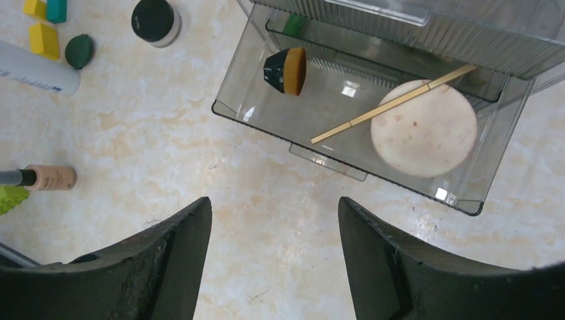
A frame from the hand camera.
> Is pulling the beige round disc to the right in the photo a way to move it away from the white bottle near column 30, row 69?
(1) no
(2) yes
(2)
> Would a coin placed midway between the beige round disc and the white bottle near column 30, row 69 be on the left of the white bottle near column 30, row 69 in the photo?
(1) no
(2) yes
(1)
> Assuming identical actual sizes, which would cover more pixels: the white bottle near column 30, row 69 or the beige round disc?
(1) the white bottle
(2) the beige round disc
(2)
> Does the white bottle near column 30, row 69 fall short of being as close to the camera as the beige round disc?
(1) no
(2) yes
(2)
